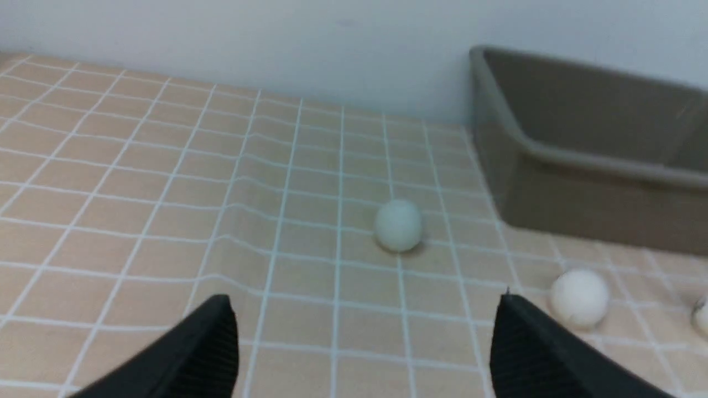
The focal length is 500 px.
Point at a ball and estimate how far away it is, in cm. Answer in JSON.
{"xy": [399, 219], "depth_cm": 37.1}
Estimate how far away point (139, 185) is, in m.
0.391
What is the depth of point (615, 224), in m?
0.445
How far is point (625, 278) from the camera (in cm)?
42.8
